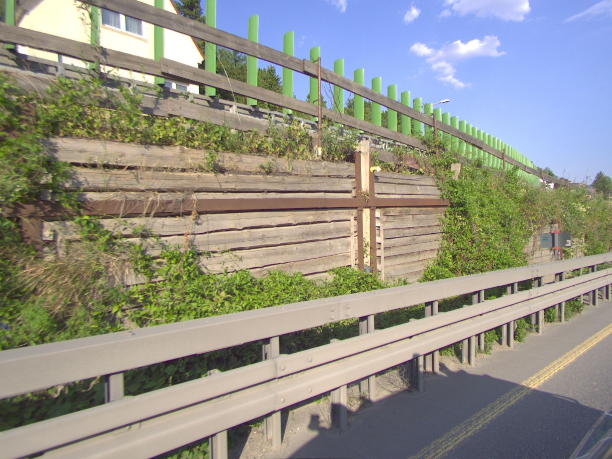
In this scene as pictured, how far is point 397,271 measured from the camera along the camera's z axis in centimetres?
522

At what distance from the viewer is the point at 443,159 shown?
245 inches

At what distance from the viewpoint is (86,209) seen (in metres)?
2.75

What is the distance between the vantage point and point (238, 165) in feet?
11.7

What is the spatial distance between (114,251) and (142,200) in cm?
43

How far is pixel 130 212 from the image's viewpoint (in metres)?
2.98

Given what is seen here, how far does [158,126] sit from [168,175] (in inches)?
18.5

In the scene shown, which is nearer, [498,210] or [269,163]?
[269,163]

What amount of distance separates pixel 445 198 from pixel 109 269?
4.87 metres

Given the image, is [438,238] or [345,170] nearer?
[345,170]

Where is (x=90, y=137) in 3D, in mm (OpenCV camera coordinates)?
(-1587, -653, 2811)

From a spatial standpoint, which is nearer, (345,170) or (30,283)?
(30,283)

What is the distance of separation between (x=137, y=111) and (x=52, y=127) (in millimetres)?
660

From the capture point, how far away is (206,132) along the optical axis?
363 cm

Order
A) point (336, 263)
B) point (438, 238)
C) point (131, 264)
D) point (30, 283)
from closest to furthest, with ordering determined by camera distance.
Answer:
point (30, 283)
point (131, 264)
point (336, 263)
point (438, 238)

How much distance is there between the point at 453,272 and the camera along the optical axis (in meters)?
5.95

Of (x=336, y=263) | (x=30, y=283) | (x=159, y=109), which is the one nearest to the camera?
(x=30, y=283)

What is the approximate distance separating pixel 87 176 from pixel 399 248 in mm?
3836

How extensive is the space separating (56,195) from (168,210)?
30.6 inches

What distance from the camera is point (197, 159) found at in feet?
11.1

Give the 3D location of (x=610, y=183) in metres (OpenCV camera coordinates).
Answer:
(11.67, -1.69, 14.33)

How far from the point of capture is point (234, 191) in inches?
140

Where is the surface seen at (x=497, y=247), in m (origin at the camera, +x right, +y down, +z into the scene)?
(3.08, 0.28, 6.07)
